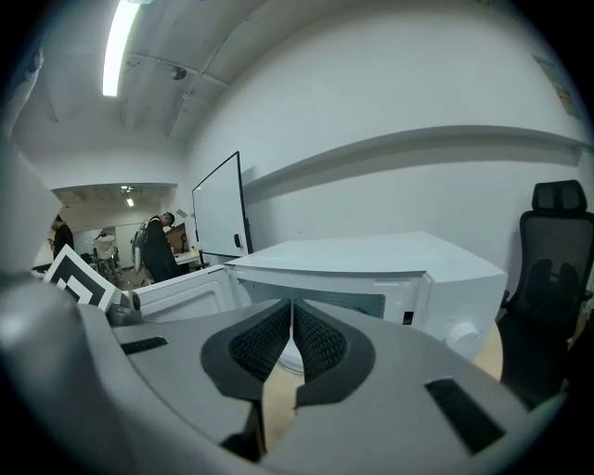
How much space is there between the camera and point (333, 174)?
3.031 ft

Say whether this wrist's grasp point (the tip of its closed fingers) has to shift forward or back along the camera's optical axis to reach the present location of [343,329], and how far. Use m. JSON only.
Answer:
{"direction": "back", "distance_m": 0.042}

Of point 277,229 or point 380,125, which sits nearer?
point 380,125

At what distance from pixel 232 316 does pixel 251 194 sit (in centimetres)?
150.4

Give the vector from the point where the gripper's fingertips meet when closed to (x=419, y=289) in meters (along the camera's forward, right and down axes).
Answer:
(0.019, 0.150, 0.011)

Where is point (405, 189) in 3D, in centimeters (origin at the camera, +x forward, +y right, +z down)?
(68.6, 63.7, -26.6)

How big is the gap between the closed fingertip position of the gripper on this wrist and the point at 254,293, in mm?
295

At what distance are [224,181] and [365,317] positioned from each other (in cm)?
142.9

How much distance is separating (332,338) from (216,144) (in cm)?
218.1

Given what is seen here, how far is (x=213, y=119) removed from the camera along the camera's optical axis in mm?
1549

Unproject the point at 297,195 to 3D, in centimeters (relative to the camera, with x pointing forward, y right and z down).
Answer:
(111.7, 0.4, -32.3)

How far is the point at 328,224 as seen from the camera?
100.5 centimetres

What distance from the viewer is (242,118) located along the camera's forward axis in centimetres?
117.0

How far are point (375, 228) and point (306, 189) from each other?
578mm

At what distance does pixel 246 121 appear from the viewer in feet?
3.753

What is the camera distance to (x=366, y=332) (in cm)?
6.0

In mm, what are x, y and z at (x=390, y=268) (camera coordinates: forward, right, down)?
(149, 112, 41)

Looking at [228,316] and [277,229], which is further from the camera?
[277,229]

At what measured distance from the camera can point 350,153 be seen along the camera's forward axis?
2.643ft

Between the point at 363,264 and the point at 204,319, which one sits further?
the point at 363,264

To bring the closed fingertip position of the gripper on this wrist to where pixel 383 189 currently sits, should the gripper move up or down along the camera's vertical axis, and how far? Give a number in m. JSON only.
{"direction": "up", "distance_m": 0.330}

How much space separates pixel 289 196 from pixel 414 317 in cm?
113.9

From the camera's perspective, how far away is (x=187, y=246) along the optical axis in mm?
2654

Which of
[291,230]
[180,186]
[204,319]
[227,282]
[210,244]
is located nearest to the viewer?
[204,319]

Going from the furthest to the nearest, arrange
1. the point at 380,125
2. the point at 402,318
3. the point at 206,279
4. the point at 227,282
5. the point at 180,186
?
the point at 180,186 > the point at 380,125 > the point at 227,282 > the point at 206,279 > the point at 402,318

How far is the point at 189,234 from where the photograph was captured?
2.482 m

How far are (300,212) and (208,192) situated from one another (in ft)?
3.626
